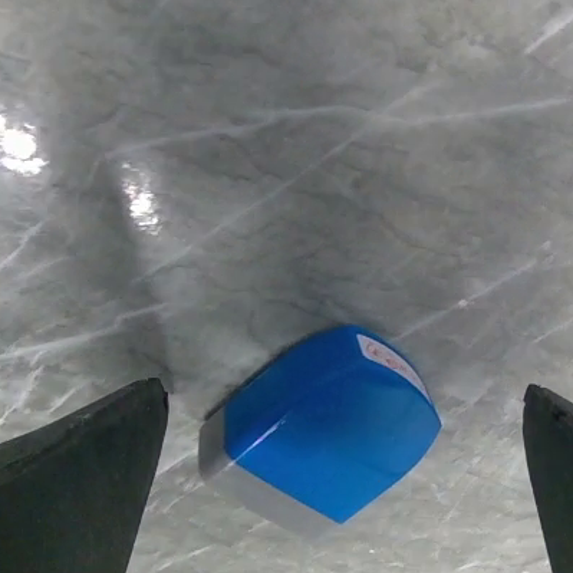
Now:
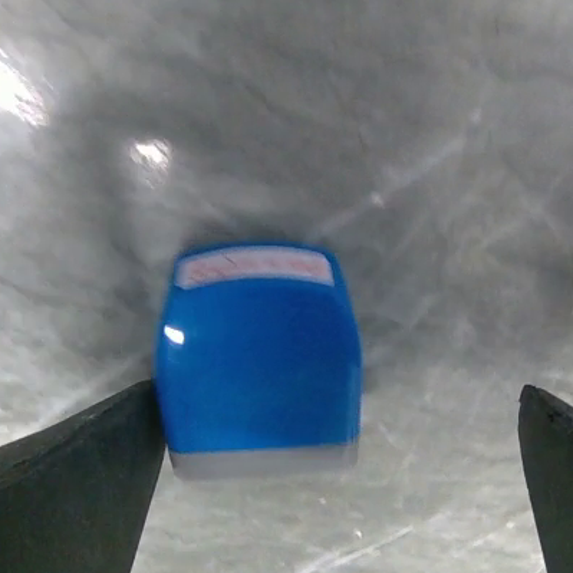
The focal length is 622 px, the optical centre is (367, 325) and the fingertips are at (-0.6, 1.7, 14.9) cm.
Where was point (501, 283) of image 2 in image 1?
[548, 369]
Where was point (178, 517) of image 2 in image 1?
[243, 566]
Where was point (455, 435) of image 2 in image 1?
[492, 494]
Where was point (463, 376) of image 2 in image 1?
[506, 444]
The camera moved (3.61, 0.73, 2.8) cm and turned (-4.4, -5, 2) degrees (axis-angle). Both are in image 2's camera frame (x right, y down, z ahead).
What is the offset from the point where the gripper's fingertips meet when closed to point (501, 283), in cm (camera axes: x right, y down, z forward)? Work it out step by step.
In image 1: (548, 369)
Lens distortion: small
Without the rotation = (548, 369) rotated by (4.4, 5, -2) degrees = (609, 314)
Shift in x = 609 - 501 = 108 px
Pixels from centre = 609 - 367 = 242 px
Depth = (focal length × move right - pixels from centre × move ahead) / shift = (622 × 3.61 - 242 × 2.8) / 108 = (2245.42 - 677.6) / 108 = 1567.82 / 108 = 14.5 cm
Right of the camera = (x - centre x) × depth / focal length = (501 - 367) × 14.5 / 622 = 3.1 cm
Down from the camera = (y - centre y) × depth / focal length = (283 - 325) × 14.5 / 622 = -1.0 cm
Offset = (right, down, depth) - fingertips = (3.1, -1.0, 14.5) - (-0.6, 1.7, 14.9) = (3.7, -2.7, -0.4) cm
Would closing now pinch that exact spot? no
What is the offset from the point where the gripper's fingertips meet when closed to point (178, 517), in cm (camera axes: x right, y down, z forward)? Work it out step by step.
In image 1: (243, 566)
Lens distortion: small
Without the rotation = (243, 566) rotated by (4.4, 5, -2) degrees = (308, 513)
Shift in x = 308 - 178 = 130 px
Pixels from centre = 308 - 367 = -59 px
Depth = (focal length × move right - pixels from centre × move ahead) / shift = (622 × 3.61 - (-59) × 2.8) / 130 = (2245.42 - (-165.2)) / 130 = 2410.62 / 130 = 18.5 cm
Right of the camera = (x - centre x) × depth / focal length = (178 - 367) × 18.5 / 622 = -5.6 cm
Down from the camera = (y - centre y) × depth / focal length = (517 - 325) × 18.5 / 622 = 5.7 cm
Offset = (right, down, depth) - fingertips = (-5.6, 5.7, 18.5) - (-0.6, 1.7, 14.9) = (-5.0, 4.0, 3.6) cm
Would closing now pinch that exact spot? no
